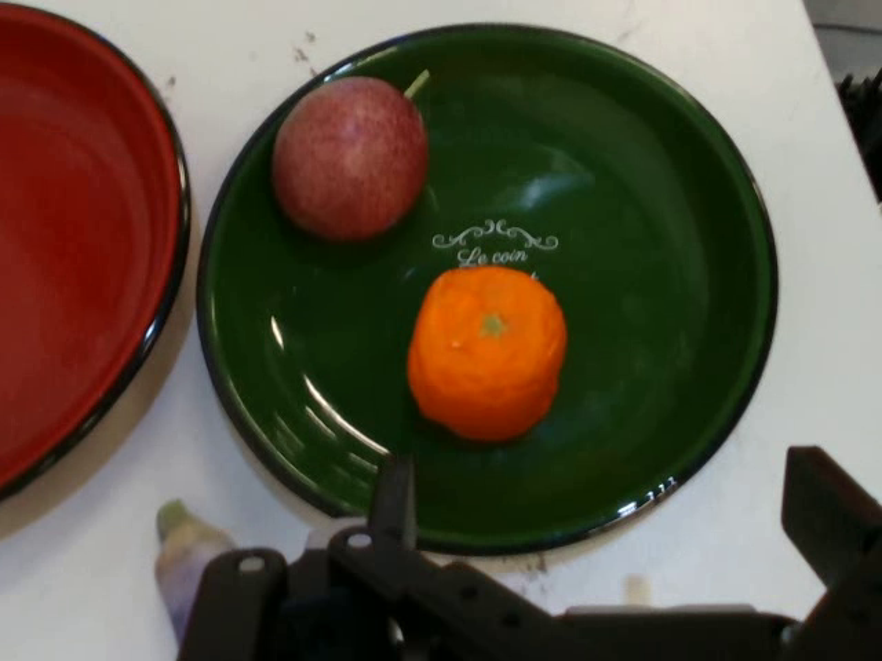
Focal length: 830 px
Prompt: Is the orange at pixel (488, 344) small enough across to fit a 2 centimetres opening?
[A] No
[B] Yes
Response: A

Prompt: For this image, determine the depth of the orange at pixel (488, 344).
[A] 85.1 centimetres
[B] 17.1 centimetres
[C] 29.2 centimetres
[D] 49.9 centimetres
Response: C

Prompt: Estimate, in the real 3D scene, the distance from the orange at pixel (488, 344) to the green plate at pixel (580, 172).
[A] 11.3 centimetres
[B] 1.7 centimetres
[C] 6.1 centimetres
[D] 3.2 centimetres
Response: A

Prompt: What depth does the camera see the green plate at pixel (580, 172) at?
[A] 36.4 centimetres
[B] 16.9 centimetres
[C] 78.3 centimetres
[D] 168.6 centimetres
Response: A

